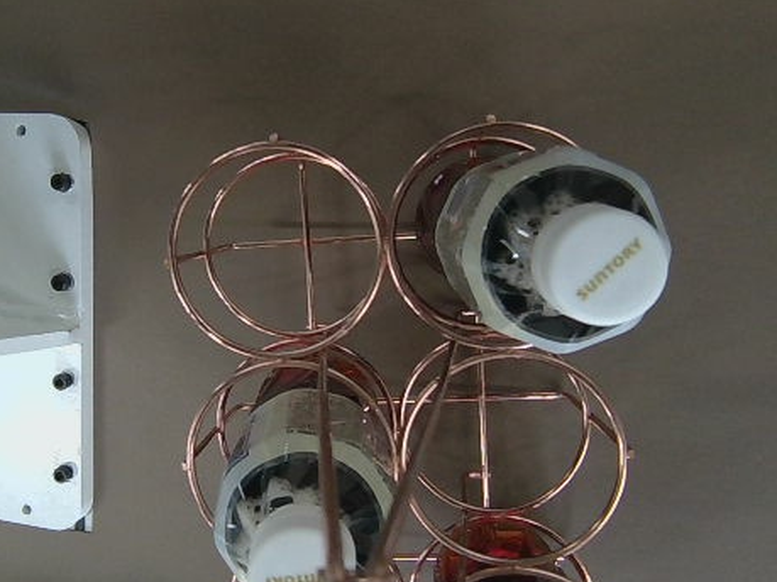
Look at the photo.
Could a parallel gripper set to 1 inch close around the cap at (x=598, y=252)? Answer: nope
